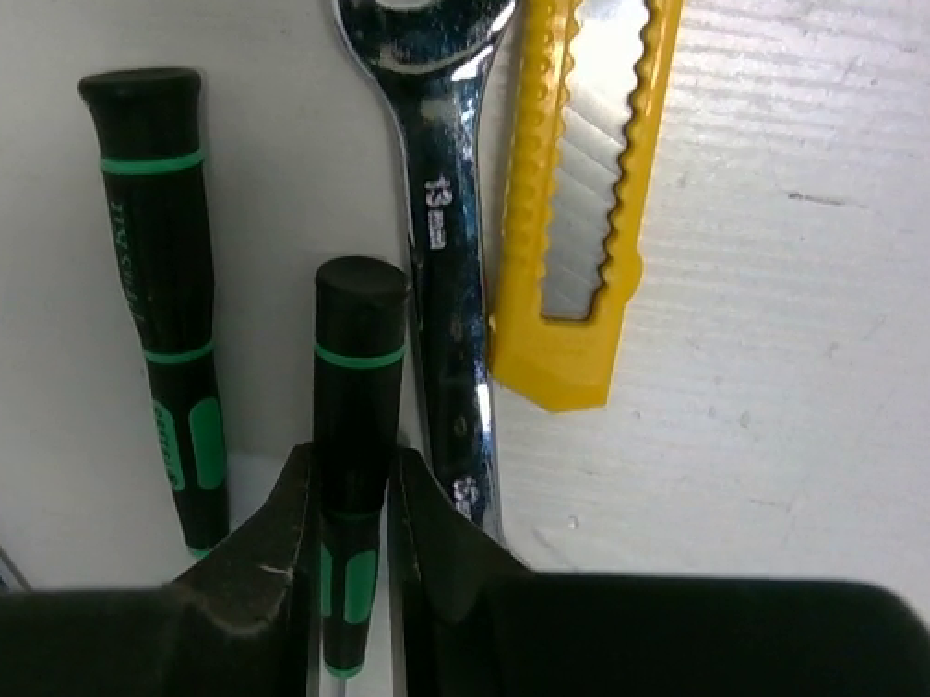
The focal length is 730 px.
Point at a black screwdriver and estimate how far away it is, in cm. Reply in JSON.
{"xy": [144, 109], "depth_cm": 11.3}
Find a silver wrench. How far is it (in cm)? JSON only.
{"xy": [427, 48], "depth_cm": 11.5}
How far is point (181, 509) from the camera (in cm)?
15.0
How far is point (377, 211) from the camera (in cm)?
13.2
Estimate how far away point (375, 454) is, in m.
0.137
